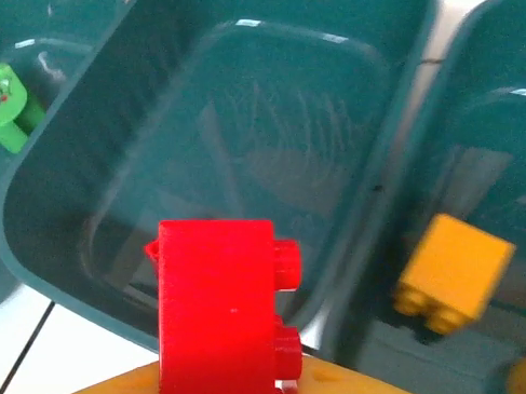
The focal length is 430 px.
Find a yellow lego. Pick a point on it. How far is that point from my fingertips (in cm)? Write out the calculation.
Where the fingertips would meet: pixel (228, 382), depth: about 9.3 cm
Yellow lego: pixel (458, 263), depth: about 18.3 cm
Ahead = object depth - fingertip depth = 18.3 - 9.3 = 9.0 cm
Right of the fingertips: about 10.2 cm
Down from the fingertips: about -1.7 cm
Distance = sqrt(ahead^2 + right^2 + down^2) = sqrt(9.0^2 + 10.2^2 + (-1.7)^2) = 13.7 cm
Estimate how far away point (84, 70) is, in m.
0.232
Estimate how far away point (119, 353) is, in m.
0.233
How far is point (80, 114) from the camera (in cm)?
23.7
